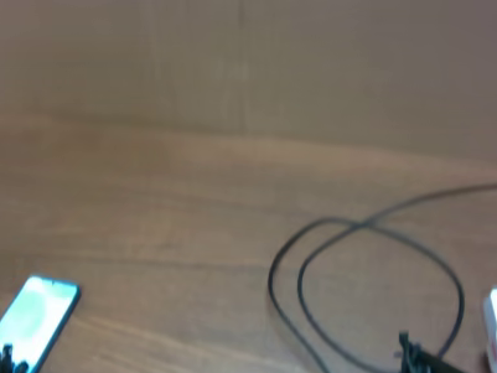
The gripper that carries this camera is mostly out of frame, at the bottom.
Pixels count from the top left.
Input: The gripper needs to line up with the phone at (35, 316); what side-to-side move does that take?
A) left by 20.1 cm B) right by 20.1 cm
Output: A
Input: Give the along-axis distance from the fingertip plane to the phone at (35, 316).
A) 30.2 cm B) 121.3 cm C) 60.6 cm D) 15.1 cm
Output: A
